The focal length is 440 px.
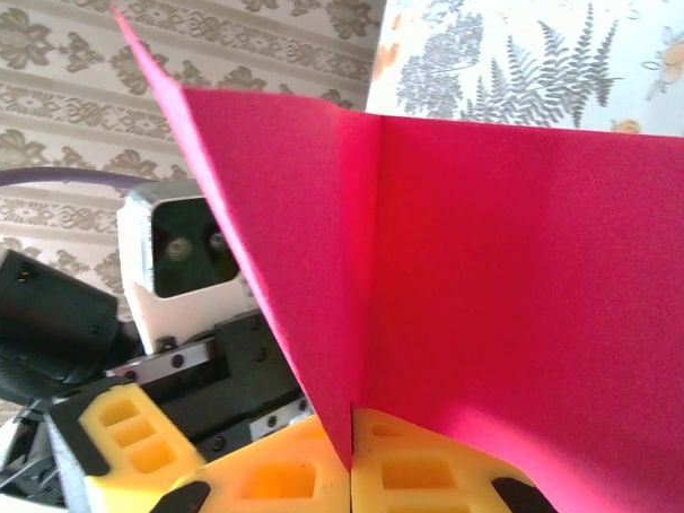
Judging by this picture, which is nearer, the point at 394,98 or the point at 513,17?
the point at 513,17

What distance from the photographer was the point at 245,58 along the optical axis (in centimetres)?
61.9

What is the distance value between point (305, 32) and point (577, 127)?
481mm

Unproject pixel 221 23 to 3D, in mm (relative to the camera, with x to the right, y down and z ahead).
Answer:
(-164, -317, 599)

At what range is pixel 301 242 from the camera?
0.229 feet

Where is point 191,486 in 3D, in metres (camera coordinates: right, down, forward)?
(-0.021, 0.032, 0.061)

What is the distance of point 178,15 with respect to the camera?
0.58m

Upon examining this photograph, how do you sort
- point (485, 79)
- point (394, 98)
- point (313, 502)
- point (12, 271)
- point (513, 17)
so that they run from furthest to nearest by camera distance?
point (394, 98) > point (485, 79) > point (513, 17) > point (12, 271) > point (313, 502)

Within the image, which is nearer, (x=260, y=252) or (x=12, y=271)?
(x=260, y=252)

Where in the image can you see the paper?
(522, 272)

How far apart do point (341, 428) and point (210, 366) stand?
14.0 cm

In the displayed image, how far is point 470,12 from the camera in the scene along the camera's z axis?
0.39m

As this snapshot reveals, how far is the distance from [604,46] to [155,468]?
0.31 m

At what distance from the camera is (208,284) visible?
7.33 inches

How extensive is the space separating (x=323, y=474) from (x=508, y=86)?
340mm

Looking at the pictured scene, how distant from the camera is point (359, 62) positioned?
26.39 inches

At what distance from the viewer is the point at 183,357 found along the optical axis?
18.5 cm

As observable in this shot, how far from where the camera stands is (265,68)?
631mm
